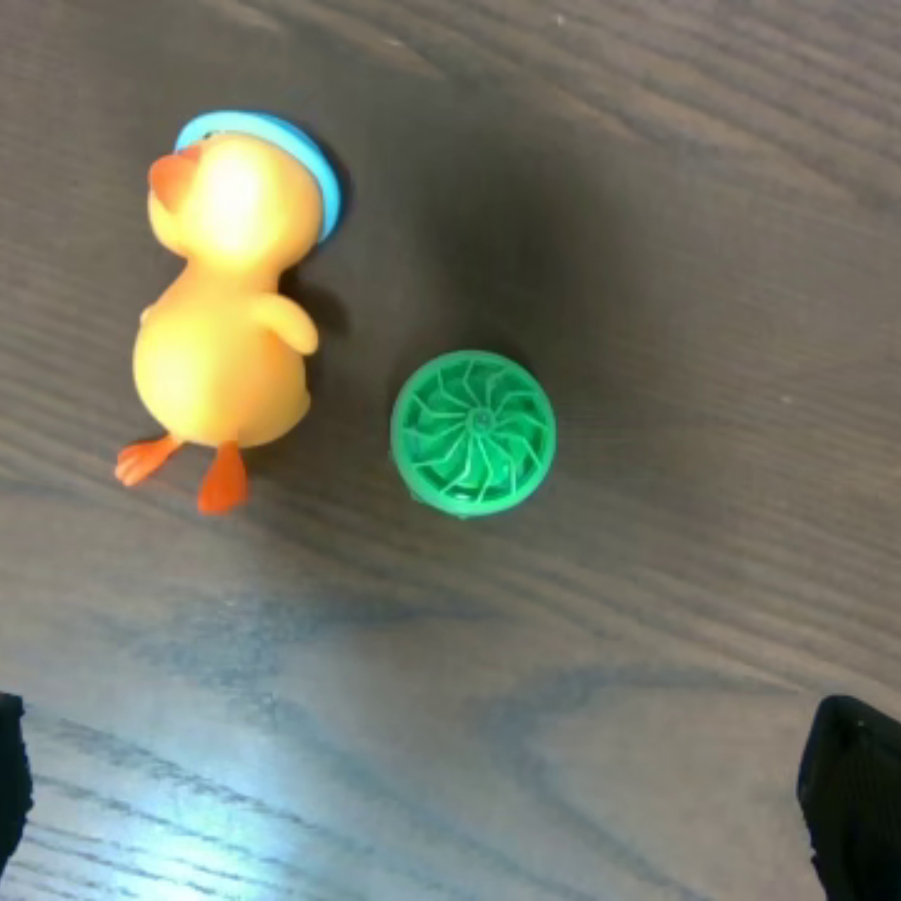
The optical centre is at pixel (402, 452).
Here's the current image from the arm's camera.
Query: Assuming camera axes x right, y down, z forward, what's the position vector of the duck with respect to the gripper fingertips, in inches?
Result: (-1.8, -4.3, 5.5)
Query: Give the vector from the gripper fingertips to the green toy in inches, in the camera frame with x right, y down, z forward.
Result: (0.9, -1.8, 6.0)
